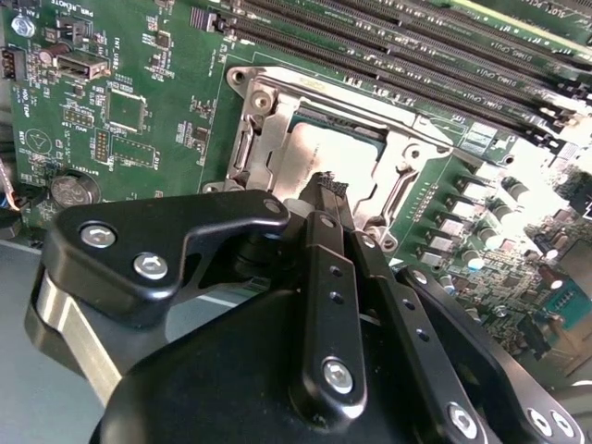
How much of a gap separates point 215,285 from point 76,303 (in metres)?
0.045

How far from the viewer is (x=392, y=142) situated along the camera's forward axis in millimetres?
157

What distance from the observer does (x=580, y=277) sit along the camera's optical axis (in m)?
0.178

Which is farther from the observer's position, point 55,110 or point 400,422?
point 55,110

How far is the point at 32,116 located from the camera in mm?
166

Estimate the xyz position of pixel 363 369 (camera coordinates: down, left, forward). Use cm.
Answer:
(2.8, -1.3, 6.9)

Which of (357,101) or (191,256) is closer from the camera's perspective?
(191,256)

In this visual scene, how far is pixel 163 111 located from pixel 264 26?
0.058 metres

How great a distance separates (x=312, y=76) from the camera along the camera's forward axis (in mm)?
149

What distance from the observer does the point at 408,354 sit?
0.078 metres

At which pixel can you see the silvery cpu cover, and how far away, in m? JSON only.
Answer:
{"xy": [263, 115], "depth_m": 0.155}

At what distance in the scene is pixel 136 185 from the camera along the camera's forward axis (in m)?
0.182

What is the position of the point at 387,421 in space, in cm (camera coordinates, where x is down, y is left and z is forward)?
(3.8, -1.7, 6.8)

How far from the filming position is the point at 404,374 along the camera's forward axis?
7.7 centimetres

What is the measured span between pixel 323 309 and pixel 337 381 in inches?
0.71

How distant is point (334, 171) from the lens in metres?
0.163

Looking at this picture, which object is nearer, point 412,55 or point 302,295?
point 302,295
